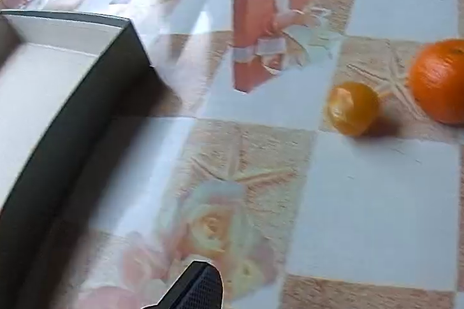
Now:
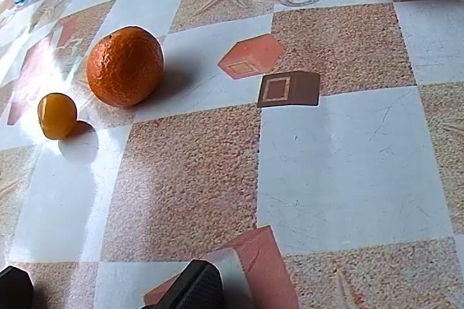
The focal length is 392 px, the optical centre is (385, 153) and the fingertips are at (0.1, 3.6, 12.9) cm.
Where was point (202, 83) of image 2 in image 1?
out of view
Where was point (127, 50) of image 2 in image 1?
out of view
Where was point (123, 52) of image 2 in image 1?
out of view
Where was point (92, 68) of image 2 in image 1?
[427, 73]
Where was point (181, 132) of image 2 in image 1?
out of view
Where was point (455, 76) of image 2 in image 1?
out of view
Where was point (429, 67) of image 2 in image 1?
out of view
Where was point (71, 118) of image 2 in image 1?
[372, 115]
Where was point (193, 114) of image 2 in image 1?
out of view
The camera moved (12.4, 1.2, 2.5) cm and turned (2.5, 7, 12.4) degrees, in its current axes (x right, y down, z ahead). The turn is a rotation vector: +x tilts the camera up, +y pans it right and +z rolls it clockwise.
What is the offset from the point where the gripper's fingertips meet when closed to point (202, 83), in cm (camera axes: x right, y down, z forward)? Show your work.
Match in image 1: out of view, so can't triangulate
Depth ~ 16.2 cm
Right of the camera ~ -8.3 cm
Down from the camera ~ -3.2 cm
From the fingertips = (right, down, depth) - fingertips = (-8.3, -3.2, 16.2) - (0.1, 3.6, 12.9) = (-8.4, -6.8, 3.3) cm
Between the fingers? no
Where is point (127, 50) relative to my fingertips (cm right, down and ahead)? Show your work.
Match in image 1: out of view, so can't triangulate
Depth ~ 13.6 cm
Right of the camera ~ -10.9 cm
Down from the camera ~ -4.4 cm
From the fingertips = (right, down, depth) - fingertips = (-10.9, -4.4, 13.6) - (0.1, 3.6, 12.9) = (-11.0, -8.0, 0.7) cm
Between the fingers? no
